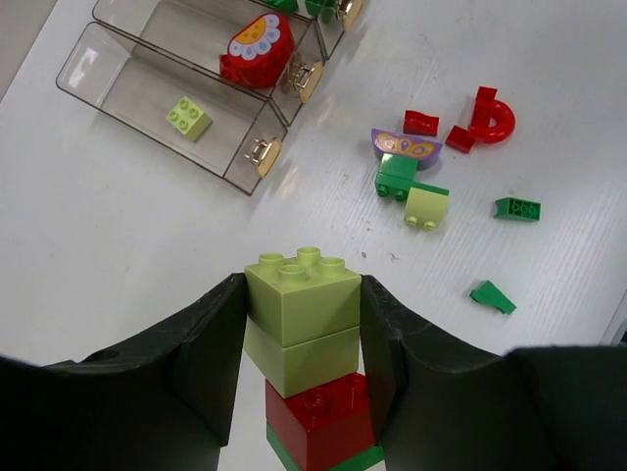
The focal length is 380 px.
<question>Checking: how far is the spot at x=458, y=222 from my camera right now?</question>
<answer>approximately 34.8 centimeters</answer>
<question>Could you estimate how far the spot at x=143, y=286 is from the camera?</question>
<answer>approximately 40.2 centimeters</answer>
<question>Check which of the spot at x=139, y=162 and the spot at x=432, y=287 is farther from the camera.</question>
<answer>the spot at x=139, y=162</answer>
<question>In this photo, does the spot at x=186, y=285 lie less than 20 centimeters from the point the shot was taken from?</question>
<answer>no</answer>
